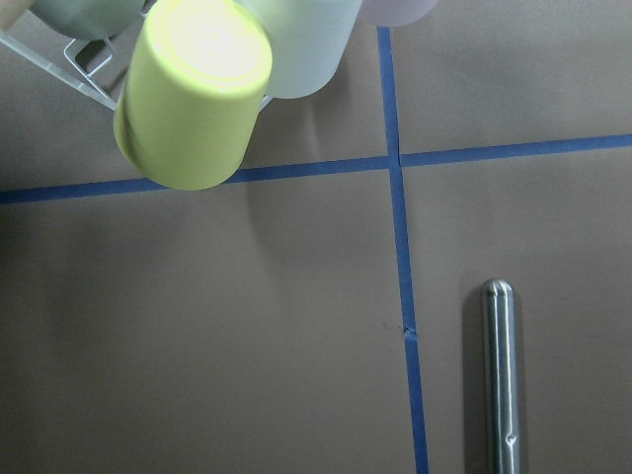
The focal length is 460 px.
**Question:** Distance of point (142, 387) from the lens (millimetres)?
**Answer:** Roughly 352 millimetres from the viewpoint.

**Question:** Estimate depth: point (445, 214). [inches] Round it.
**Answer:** The camera is 14 inches from point (445, 214).

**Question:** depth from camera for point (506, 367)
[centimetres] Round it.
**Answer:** Approximately 34 centimetres.

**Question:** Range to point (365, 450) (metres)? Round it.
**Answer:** Depth: 0.36 metres.

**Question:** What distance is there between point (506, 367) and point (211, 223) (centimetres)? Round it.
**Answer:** Roughly 25 centimetres in a straight line.

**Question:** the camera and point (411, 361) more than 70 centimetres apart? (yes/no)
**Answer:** No.

